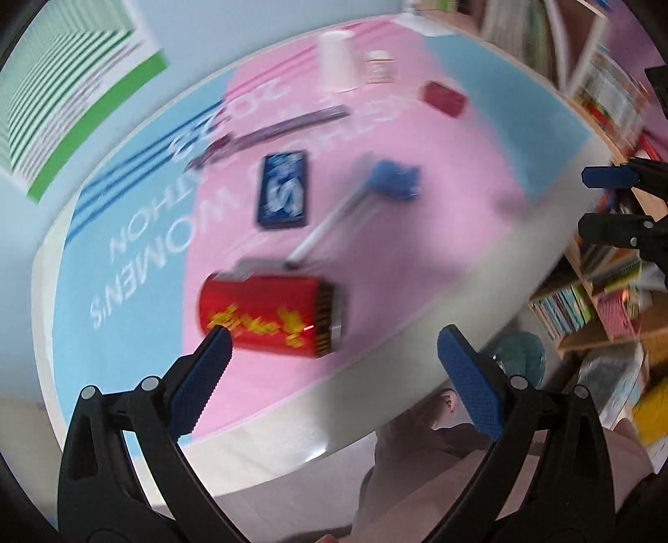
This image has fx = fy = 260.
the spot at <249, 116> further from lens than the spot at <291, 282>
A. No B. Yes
B

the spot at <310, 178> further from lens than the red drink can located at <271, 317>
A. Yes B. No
A

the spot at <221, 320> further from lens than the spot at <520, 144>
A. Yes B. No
B

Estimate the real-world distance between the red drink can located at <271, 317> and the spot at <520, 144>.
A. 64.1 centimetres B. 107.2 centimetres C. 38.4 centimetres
C

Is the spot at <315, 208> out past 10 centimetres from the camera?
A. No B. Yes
B

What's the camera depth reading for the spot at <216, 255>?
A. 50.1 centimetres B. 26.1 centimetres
B

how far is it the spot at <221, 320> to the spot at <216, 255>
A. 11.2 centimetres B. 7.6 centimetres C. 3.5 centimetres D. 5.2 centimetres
A

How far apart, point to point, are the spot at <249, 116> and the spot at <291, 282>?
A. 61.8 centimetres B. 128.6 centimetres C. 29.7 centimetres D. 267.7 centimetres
C

